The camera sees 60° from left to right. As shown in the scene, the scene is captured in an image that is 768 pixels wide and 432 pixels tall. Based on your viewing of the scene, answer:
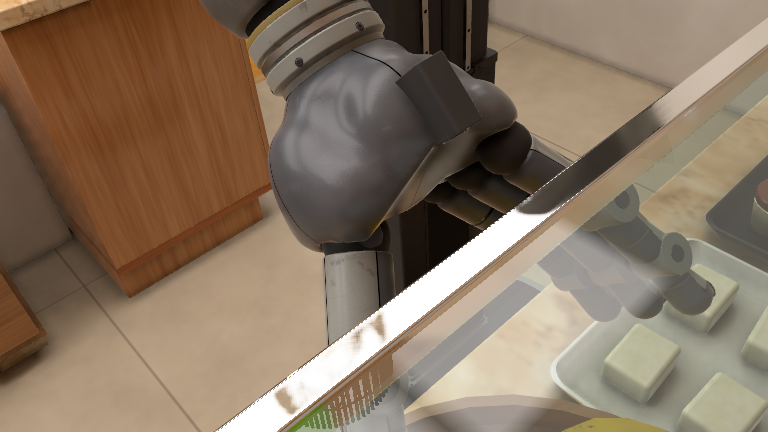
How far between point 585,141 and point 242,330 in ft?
4.492

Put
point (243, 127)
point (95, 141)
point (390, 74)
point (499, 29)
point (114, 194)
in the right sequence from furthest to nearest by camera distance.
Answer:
1. point (499, 29)
2. point (243, 127)
3. point (114, 194)
4. point (95, 141)
5. point (390, 74)

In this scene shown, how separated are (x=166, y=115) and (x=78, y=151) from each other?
23.6 centimetres

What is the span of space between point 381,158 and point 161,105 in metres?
1.569

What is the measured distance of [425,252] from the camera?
1.156 metres

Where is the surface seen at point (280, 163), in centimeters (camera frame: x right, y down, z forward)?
(-4.3, -2.2, 27.5)

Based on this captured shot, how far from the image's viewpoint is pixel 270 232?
212.1 centimetres

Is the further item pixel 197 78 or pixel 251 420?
pixel 197 78

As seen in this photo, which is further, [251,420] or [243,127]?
[243,127]

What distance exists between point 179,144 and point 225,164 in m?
0.173

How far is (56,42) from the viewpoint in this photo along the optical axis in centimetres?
145.3

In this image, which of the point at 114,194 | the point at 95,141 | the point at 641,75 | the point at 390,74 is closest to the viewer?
the point at 390,74

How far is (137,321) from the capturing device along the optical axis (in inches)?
73.97

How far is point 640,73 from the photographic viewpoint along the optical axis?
2654 mm

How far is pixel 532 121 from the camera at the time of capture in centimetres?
248.5

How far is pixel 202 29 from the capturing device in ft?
5.515

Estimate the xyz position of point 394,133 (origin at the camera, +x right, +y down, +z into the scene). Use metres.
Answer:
(0.004, -0.032, 0.260)

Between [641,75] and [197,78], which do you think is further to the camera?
[641,75]

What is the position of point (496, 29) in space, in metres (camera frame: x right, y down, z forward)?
(0.521, -0.863, 3.057)

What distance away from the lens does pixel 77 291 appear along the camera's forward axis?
1.983 metres

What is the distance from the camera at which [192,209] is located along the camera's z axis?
1927 millimetres

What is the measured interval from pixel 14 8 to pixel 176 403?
3.212 ft

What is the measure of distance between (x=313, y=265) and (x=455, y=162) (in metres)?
1.723
